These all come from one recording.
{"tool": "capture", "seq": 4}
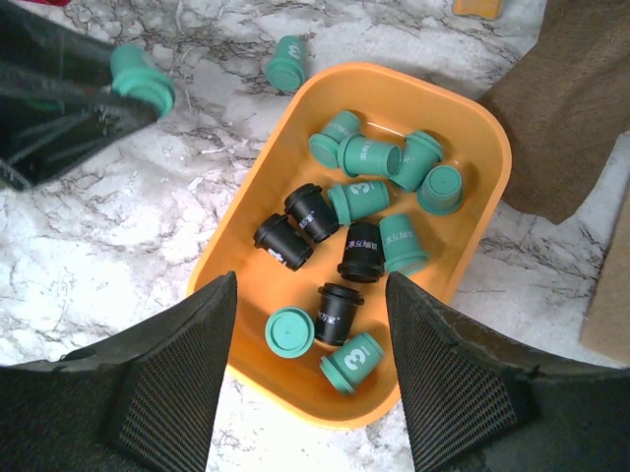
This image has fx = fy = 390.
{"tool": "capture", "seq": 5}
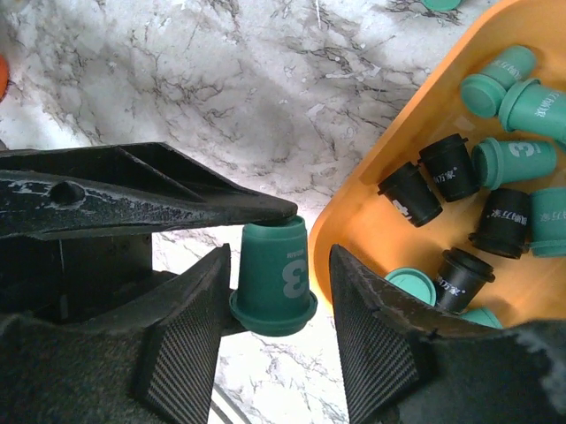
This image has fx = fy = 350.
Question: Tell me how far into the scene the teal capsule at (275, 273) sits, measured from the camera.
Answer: 12.9 centimetres.

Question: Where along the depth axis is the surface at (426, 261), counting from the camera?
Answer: 26.9 centimetres.

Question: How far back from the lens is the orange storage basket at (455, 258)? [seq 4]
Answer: 26.5 centimetres.

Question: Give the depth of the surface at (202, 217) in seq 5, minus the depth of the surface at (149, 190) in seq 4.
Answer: -24.9 centimetres.

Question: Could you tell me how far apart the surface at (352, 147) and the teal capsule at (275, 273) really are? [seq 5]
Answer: 19.7 centimetres.

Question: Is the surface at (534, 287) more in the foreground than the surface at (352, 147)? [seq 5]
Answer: Yep.

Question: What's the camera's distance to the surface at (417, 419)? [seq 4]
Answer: 10.3 centimetres.

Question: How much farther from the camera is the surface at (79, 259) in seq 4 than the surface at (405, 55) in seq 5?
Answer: 8.4 centimetres.

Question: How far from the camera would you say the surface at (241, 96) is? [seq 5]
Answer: 33.8 centimetres.

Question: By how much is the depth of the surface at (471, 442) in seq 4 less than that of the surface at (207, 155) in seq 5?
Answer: 28.0 centimetres.

